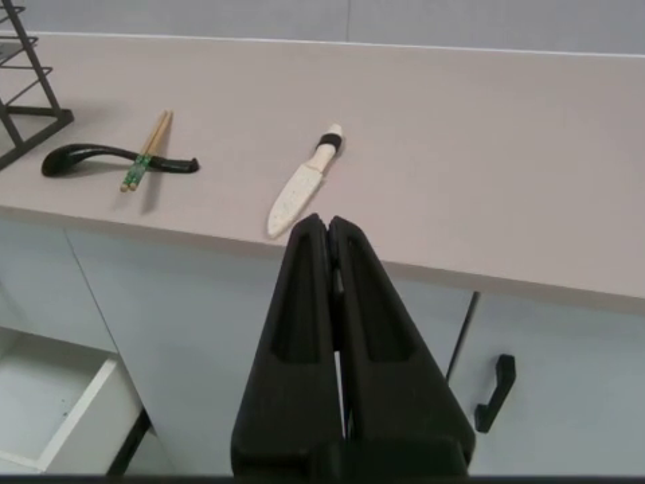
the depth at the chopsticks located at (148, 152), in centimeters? 43.7 cm
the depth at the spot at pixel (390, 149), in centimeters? 48.2 cm
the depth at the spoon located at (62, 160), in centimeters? 42.8 cm
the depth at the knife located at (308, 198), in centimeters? 39.9 cm
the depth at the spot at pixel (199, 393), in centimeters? 56.2 cm
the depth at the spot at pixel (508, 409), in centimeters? 45.4 cm
